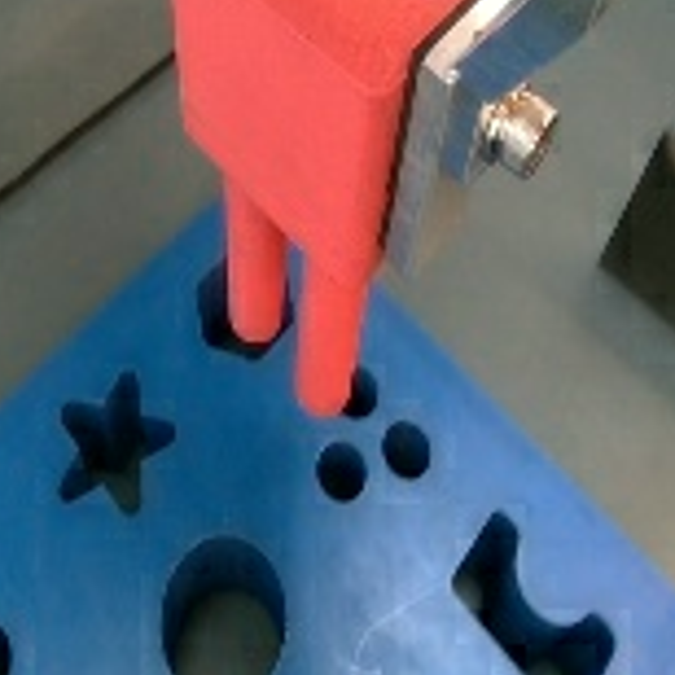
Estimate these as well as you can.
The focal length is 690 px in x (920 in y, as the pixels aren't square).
[request] What is the depth value of point (85, 216)? Use cm.
[reply] roughly 36.1 cm
[request] Along the viewing direction, how far away is point (300, 620)? Use cm.
[reply] roughly 24.0 cm
[request] What depth does the camera see point (664, 37) at? Use cm.
[reply] roughly 46.3 cm
[request] Depth to point (247, 186), please. Use cm.
[reply] roughly 15.1 cm
[request] Depth to point (383, 164), please. Use cm.
[reply] roughly 12.5 cm
